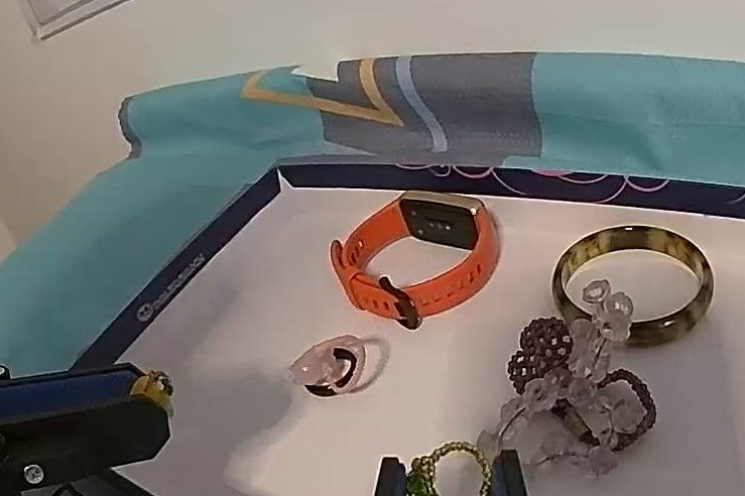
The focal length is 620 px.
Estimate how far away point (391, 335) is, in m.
0.25
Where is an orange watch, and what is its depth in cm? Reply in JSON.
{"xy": [443, 220], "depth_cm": 27.0}
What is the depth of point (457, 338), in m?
0.24
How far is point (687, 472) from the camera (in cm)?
17.1
